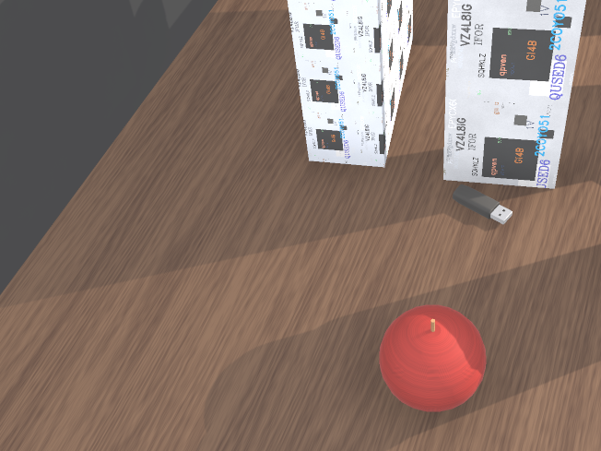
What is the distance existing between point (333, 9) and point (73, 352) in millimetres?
299

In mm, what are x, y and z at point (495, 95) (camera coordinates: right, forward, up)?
(138, 618, 92)

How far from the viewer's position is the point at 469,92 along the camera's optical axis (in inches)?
24.44

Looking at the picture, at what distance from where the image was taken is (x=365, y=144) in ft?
2.276

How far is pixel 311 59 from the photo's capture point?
0.641 meters

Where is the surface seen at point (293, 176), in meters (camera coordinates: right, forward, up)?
(-0.006, 0.713, 0.040)

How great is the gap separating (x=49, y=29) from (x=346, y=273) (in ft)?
1.025

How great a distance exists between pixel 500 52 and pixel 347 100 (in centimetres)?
12.6

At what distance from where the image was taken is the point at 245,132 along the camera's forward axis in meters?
0.754

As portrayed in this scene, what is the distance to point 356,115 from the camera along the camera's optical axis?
67.3 centimetres

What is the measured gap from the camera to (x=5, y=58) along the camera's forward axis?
67.5 centimetres

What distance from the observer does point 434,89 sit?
0.765m

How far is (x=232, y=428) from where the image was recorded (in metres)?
0.570

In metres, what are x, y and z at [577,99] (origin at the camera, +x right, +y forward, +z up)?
(0.236, 0.740, 0.108)

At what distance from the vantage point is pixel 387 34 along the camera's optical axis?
0.652 m
